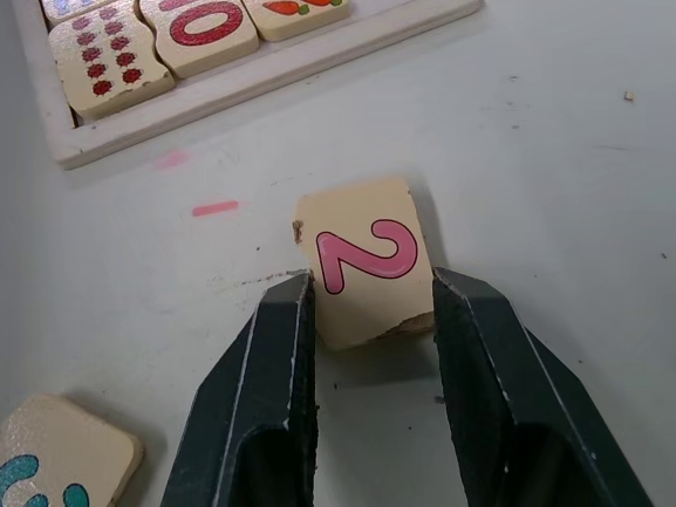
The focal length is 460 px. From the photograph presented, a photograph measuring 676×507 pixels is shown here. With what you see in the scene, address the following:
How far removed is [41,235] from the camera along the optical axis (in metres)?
0.113

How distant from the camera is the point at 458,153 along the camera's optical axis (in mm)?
120

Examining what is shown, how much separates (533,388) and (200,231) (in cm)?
8.2

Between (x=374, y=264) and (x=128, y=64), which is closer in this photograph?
(x=374, y=264)

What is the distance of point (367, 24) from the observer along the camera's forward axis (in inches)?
5.30

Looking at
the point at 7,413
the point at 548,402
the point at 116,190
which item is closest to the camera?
the point at 548,402

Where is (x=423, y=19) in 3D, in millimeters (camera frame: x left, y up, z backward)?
(-25, 68, -136)

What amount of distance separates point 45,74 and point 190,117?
48mm

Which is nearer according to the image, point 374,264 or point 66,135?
point 374,264

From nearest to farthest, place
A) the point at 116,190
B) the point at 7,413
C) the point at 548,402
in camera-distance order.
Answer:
the point at 548,402 → the point at 7,413 → the point at 116,190

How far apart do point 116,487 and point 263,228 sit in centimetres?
6.3

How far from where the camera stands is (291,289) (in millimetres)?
92

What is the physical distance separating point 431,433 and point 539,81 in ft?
0.322

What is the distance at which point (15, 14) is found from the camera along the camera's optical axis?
0.142m

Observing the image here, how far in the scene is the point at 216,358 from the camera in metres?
0.101

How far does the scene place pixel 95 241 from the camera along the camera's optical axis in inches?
4.43

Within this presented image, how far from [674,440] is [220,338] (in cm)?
9.5

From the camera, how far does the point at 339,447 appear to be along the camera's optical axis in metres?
0.092

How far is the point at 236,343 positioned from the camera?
7.3 centimetres

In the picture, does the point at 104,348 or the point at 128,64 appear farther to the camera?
the point at 128,64

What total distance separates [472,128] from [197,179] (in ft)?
0.241

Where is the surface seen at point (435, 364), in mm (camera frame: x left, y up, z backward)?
(-20, -24, -99)

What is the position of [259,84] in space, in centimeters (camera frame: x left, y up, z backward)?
(2.2, 4.6, -12.7)
